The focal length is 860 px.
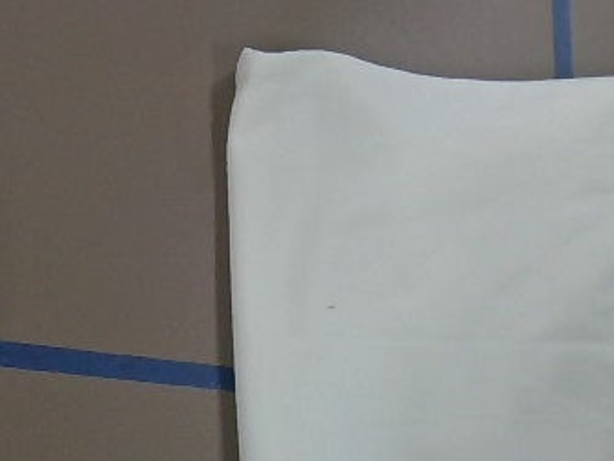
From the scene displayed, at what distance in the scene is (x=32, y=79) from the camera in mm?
355

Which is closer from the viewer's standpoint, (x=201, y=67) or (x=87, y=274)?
(x=87, y=274)

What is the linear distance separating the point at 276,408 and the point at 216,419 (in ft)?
0.081

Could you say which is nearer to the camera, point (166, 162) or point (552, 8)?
point (166, 162)

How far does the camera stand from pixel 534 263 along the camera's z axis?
412mm

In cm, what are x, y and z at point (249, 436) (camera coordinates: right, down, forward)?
(-2.3, 8.2, 33.7)

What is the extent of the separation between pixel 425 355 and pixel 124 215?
0.142 metres

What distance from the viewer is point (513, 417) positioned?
1.245 feet

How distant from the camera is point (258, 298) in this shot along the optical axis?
355 millimetres

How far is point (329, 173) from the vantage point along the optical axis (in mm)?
384

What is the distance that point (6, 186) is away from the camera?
33.8cm

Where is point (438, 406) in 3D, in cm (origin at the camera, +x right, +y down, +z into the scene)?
(5.5, 7.5, 36.9)

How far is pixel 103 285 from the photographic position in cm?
34.0

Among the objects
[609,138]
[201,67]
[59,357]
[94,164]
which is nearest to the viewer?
[59,357]

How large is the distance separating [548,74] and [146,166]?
0.692 ft

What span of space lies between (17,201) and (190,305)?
0.271 ft

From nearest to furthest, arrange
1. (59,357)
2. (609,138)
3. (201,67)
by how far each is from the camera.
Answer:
(59,357) < (201,67) < (609,138)

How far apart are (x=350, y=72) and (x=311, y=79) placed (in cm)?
2.0

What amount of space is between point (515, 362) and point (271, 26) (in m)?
0.188

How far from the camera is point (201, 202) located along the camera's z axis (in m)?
0.364

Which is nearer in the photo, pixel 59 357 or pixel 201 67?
pixel 59 357

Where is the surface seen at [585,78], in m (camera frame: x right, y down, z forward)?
(0.137, -0.076, 0.448)

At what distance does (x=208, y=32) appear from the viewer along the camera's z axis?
0.388 m
